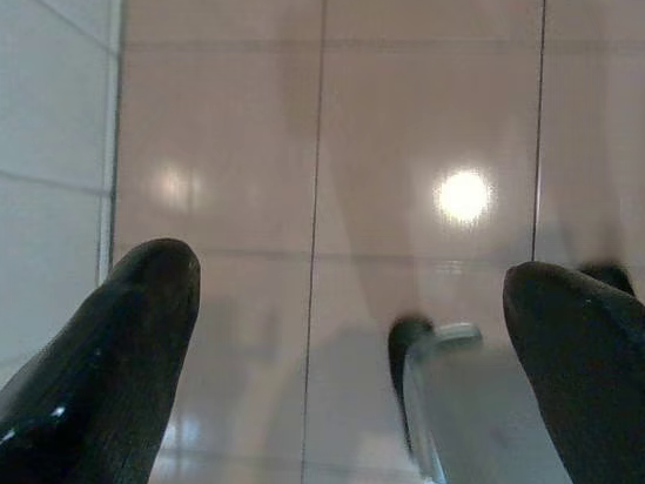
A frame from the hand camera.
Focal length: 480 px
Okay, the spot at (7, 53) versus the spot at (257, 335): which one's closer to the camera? The spot at (7, 53) is closest.
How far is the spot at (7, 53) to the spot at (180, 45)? About 0.246 m apart.
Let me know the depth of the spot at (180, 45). About 0.686 m from the camera.
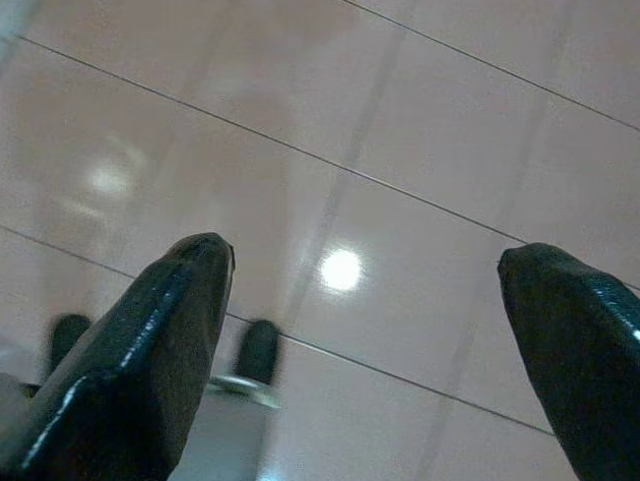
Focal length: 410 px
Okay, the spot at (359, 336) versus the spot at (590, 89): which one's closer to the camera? The spot at (359, 336) is closest.
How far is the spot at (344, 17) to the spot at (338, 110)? About 0.192 m apart.
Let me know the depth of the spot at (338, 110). About 0.717 m from the camera.
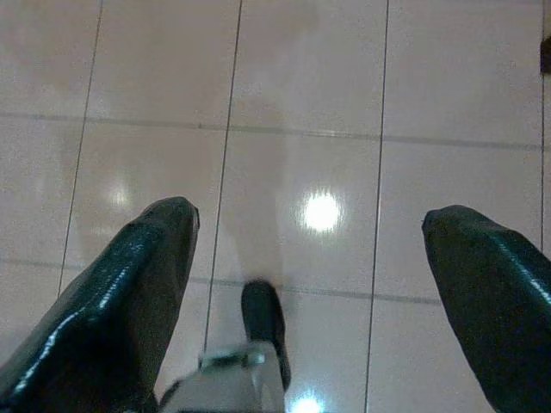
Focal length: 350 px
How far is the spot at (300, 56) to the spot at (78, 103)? About 0.460 m apart.
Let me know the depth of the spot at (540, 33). About 0.664 m from the camera.
